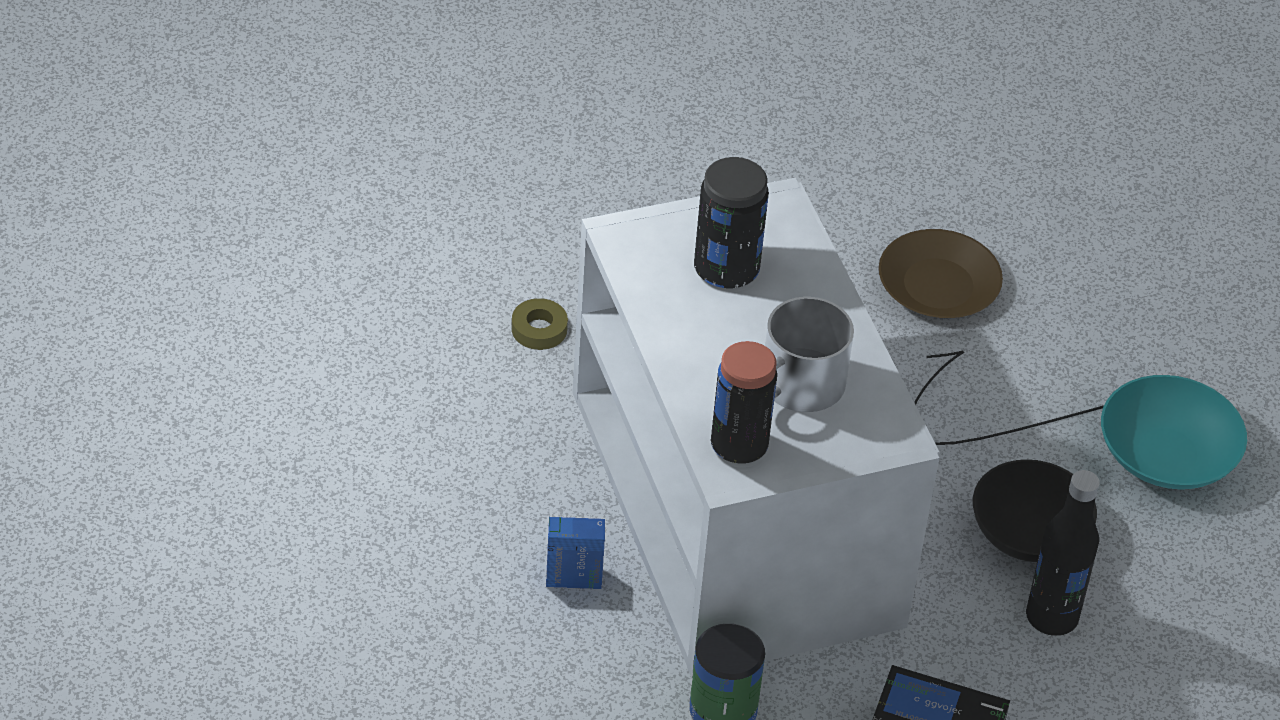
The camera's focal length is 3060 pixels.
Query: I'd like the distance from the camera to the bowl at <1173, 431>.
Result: 3.62m
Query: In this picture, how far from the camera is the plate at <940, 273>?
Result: 3.77m
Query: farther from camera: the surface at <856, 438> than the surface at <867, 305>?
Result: No
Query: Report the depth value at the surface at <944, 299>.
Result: 3.74m
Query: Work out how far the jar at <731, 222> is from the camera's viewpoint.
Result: 3.26m
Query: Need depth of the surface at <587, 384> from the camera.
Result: 3.58m
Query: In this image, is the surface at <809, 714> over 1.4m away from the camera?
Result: Yes
